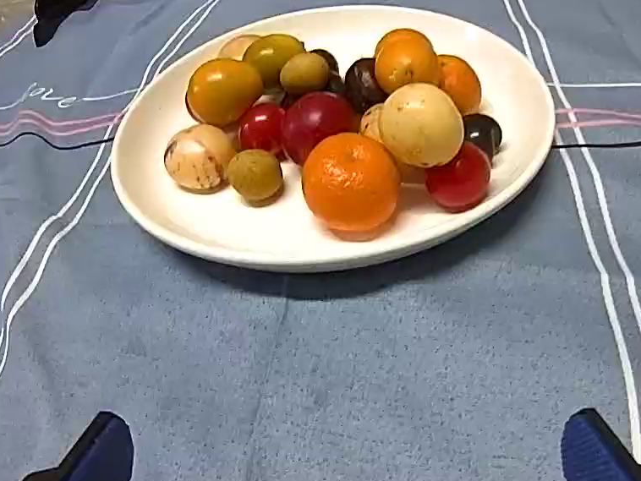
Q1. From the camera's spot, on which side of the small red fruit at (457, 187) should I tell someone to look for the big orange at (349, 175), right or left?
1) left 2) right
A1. 1)

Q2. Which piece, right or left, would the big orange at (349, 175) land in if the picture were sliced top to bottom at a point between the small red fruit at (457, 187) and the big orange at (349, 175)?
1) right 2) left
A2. 2)

